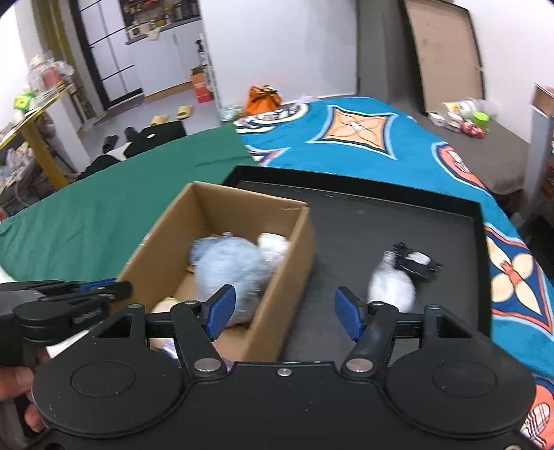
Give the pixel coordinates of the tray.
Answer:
[381,215]

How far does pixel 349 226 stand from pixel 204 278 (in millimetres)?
213

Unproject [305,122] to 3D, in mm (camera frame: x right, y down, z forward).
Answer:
(49, -249, 571)

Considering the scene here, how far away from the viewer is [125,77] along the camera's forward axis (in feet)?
7.42

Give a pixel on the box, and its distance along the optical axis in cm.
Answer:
(291, 256), 22.7 cm

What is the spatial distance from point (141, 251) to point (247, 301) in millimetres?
123

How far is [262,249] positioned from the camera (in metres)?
0.29

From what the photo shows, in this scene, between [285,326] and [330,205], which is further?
[330,205]

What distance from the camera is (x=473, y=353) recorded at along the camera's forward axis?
0.05 metres

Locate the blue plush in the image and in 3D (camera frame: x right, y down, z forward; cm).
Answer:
(232, 273), at (-4.8, 4.2, 23.1)

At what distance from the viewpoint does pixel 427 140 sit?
0.48m

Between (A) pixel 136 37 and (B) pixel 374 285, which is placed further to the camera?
(A) pixel 136 37

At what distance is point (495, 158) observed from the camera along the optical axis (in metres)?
0.48

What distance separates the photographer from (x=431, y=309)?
81 millimetres

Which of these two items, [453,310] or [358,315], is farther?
[453,310]

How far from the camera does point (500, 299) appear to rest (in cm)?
24.8

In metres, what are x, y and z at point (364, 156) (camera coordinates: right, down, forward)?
(0.153, -0.139, 0.468)

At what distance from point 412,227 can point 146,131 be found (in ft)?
4.56

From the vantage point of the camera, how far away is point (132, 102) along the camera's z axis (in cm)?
236.3

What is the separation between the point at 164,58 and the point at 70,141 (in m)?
1.31
